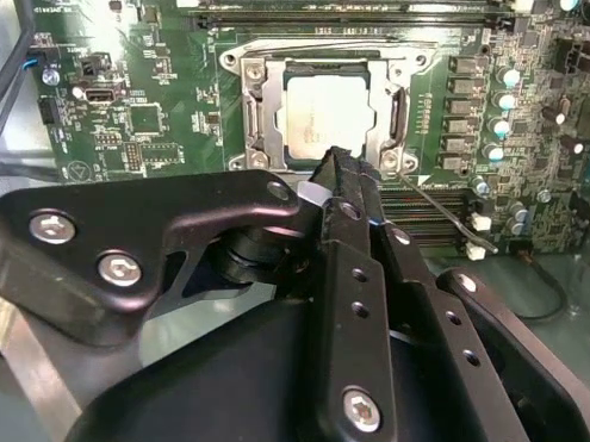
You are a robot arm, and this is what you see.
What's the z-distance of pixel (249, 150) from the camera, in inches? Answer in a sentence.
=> In this image, the depth of pixel (249, 150) is roughly 9.7 in.
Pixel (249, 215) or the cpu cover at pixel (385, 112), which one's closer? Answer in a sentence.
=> Weighing the cpu cover at pixel (385, 112) against pixel (249, 215) for camera distance, the nearer is pixel (249, 215).
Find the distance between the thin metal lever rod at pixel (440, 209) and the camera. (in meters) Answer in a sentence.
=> The thin metal lever rod at pixel (440, 209) lies at roughly 0.265 m from the camera.
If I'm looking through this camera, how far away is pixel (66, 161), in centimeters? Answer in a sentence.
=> The z-distance from the camera to pixel (66, 161) is 25.4 cm.
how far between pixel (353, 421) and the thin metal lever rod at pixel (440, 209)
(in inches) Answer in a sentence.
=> The estimated distance from the thin metal lever rod at pixel (440, 209) to pixel (353, 421) is 8.6 in.
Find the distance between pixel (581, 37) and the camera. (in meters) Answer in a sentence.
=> Pixel (581, 37) has a depth from the camera of 0.223 m.
